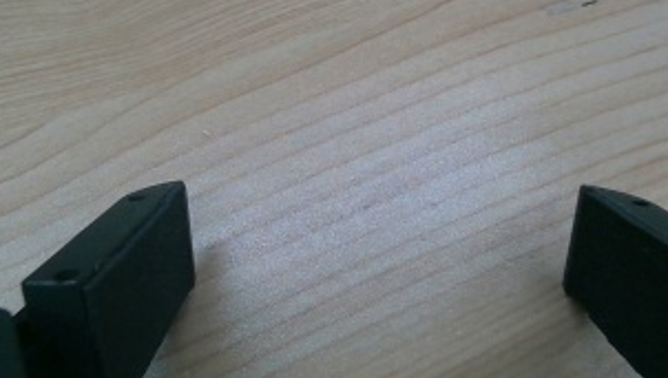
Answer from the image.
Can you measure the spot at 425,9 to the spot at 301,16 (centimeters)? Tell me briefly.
Straight-line distance, the spot at 425,9 to the spot at 301,16: 3.7 centimeters.
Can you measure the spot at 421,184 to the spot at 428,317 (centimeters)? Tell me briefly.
Straight-line distance, the spot at 421,184 to the spot at 428,317: 3.1 centimeters.
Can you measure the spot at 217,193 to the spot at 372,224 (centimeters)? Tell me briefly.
Straight-line distance, the spot at 217,193 to the spot at 372,224: 3.7 centimeters.
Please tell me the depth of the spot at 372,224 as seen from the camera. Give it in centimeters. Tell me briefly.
From where the picture was taken, the spot at 372,224 is about 11.0 centimeters away.
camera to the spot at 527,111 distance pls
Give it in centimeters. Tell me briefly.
Seen from the camera, the spot at 527,111 lies at a depth of 12.5 centimeters.
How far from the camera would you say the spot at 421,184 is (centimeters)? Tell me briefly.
Along the camera's viewing axis, the spot at 421,184 is 11.5 centimeters out.
